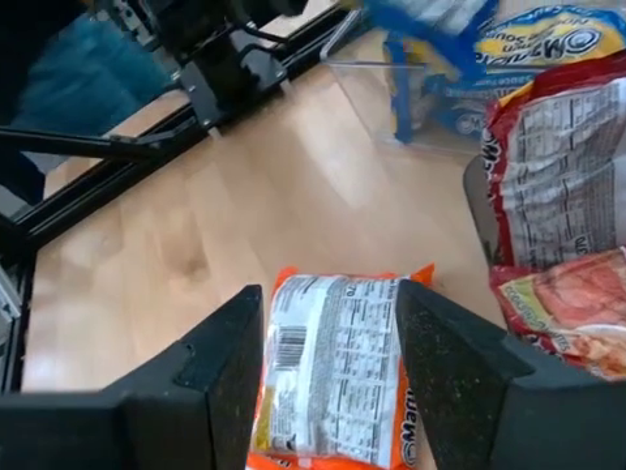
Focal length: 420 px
Q1. how far is point [483, 385] from point [565, 82] in real life
A1. 18.8 cm.

Q2. In this picture, how far from the camera is point [565, 82]?
A2. 20.3 cm.

Q3. Which one's further back, point [111, 364] or point [284, 95]?
A3. Point [284, 95].

Q4. Tell me the distance from the viewpoint to point [590, 179].
A4. 22.8 cm.

Q5. Which is closer to the camera if you compare point [483, 385] and point [437, 239]?
A5. Point [483, 385].

Q6. What's the distance between point [284, 95] and point [590, 179]?
A6. 37.5 cm.

Q7. depth of point [180, 110]
A7. 56.3 cm.

